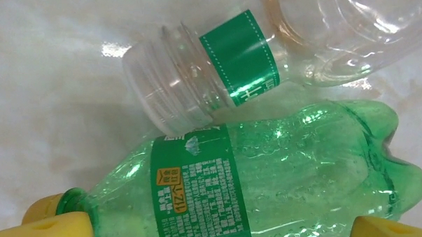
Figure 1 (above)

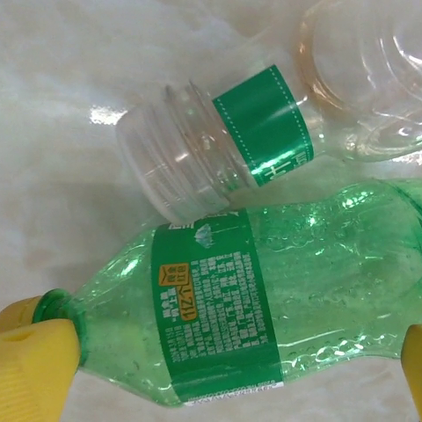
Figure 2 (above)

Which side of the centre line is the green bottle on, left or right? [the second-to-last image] right
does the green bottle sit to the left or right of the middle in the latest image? right
